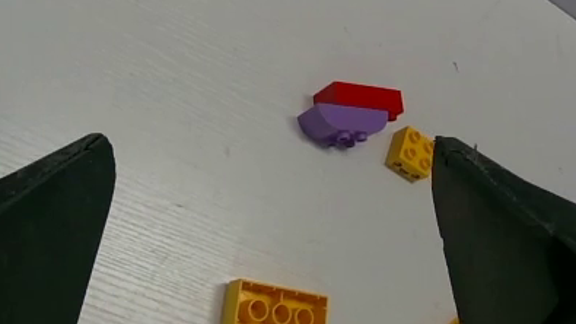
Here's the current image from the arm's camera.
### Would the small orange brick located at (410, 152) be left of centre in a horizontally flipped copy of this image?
yes

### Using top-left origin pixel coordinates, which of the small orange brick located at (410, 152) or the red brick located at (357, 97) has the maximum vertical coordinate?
the small orange brick

